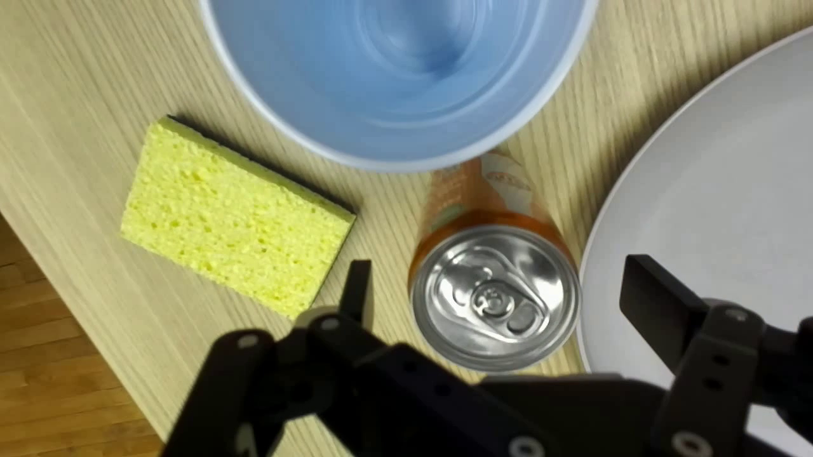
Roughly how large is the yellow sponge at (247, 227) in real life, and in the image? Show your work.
Real size ≈ 10.9 cm
Endpoints: (136, 172), (328, 268)
Size in pixels = √((328 - 136)² + (268 - 172)²) = 215 px
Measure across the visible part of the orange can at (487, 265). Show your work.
Real size ≈ 5.1 cm
Endpoints: (410, 294), (562, 238)
Size in pixels = √((562 - 410)² + (294 - 238)²) = 162 px
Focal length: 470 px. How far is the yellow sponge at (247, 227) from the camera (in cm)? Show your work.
Depth = focal length × real size / size in pixels = 470 × 10.9 / 215 = 23.8 cm
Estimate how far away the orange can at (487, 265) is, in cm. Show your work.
Depth = focal length × real size / size in pixels = 470 × 5.1 / 162 = 14.8 cm
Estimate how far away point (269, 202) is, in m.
0.235
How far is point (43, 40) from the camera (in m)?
0.242
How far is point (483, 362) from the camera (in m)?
0.153
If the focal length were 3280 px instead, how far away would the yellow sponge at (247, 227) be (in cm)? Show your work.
Depth = focal length × real size / size in pixels = 3280 × 10.9 / 215 = 166.3 cm
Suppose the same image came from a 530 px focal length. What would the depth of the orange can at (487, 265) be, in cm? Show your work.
Depth = focal length × real size / size in pixels = 530 × 5.1 / 162 = 16.7 cm
